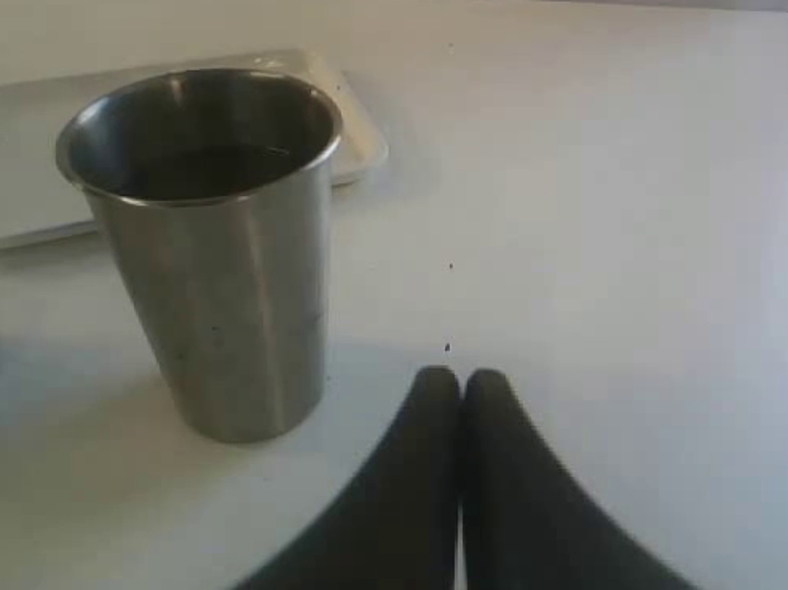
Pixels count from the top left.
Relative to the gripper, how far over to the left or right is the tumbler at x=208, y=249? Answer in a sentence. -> Relative to the jaws, the side-to-side position of the tumbler at x=208, y=249 is 7.3 centimeters left.
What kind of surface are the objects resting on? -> A smooth, pale, whitish surface
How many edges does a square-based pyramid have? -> A square-based pyramid has eight edges.
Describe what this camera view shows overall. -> A shiny metal cup stands on a pale surface, with a light-colored tray partly visible behind it. Two dark gripper fingers reach in from the bottom of the view, and a few tiny dark specks dot the surface.
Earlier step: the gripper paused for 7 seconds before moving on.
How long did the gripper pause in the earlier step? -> 7 seconds
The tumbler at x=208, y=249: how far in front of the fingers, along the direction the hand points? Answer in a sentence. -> Ignoring sideways offset, the tumbler at x=208, y=249 is ahead of the fingertips along the gripper's axis by 12.0 centimeters.
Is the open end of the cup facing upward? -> Yes, it faces upward
